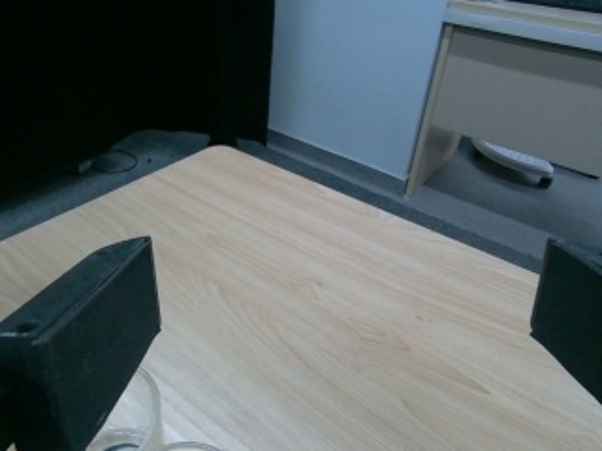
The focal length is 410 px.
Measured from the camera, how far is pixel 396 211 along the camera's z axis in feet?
5.28

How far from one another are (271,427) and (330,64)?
5.083ft

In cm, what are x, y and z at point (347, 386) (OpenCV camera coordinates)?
(3.8, 13.1, 33.2)

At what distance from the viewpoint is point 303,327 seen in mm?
377

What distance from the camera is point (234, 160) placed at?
0.62 meters

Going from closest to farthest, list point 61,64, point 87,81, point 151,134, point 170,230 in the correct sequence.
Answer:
point 170,230, point 61,64, point 87,81, point 151,134

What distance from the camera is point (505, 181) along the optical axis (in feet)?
6.07

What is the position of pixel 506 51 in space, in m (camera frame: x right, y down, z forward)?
(0.643, -0.544, 1.255)

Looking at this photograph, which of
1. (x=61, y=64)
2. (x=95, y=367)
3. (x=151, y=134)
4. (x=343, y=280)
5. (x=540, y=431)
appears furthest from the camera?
(x=151, y=134)

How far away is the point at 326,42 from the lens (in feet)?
5.20

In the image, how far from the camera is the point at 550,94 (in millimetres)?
1242

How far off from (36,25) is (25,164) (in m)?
0.46

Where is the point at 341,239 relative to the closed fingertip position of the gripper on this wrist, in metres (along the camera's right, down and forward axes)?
(0.038, 0.010, 0.375)

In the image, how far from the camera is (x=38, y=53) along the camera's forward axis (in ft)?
4.21

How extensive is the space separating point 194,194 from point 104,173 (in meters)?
1.35

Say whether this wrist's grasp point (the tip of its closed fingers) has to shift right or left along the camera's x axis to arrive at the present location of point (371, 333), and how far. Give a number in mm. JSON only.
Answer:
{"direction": "right", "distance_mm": 55}

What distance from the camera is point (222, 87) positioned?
5.041 ft

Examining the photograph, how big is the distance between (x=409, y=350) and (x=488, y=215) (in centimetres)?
142.5

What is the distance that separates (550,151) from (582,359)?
1.49 meters

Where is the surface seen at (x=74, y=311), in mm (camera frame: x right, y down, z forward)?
(-34, 13, 61)

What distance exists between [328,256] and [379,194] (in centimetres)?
128.7

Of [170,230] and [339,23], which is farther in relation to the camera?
[339,23]

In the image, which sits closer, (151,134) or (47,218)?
(47,218)

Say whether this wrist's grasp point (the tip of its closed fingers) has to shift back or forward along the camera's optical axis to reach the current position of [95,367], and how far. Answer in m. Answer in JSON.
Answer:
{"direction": "back", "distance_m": 0.046}

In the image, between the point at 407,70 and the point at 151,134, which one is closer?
the point at 407,70

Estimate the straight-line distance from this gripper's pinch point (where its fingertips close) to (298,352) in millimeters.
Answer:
265

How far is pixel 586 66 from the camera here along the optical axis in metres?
1.16
